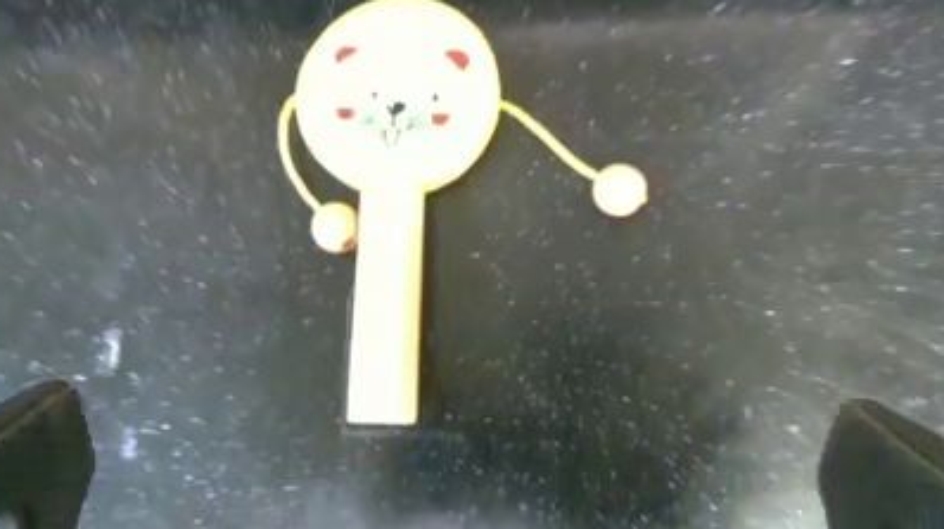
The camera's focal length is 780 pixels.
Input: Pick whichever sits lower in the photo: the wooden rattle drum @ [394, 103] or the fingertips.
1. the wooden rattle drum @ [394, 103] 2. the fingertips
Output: 2
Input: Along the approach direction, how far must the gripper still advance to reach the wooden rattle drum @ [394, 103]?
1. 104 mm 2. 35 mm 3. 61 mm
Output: 1
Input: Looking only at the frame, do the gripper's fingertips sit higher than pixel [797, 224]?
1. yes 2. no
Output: 2
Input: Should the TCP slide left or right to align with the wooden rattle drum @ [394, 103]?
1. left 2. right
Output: 1
